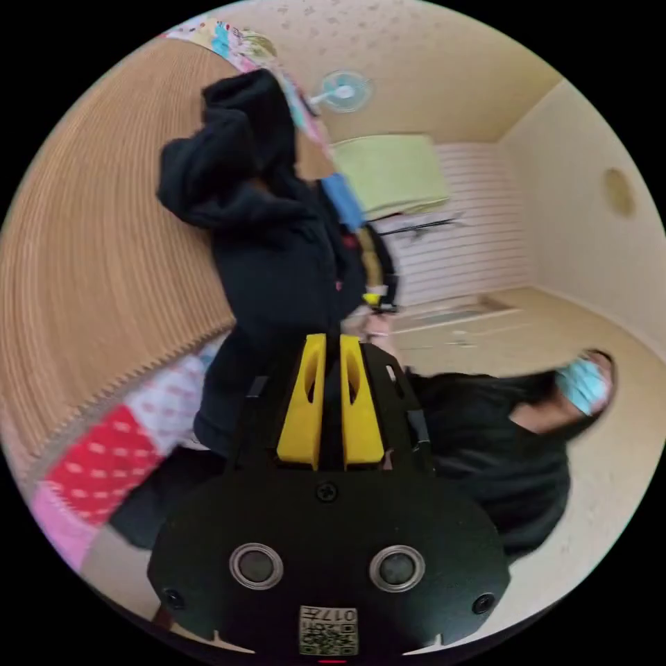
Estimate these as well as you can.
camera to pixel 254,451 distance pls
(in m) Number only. 0.061
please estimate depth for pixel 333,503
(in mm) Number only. 43
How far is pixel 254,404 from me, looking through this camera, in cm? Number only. 7.7
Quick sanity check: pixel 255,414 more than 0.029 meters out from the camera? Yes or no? Yes
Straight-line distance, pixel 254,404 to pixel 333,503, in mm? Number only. 51
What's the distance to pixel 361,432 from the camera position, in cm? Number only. 6.9
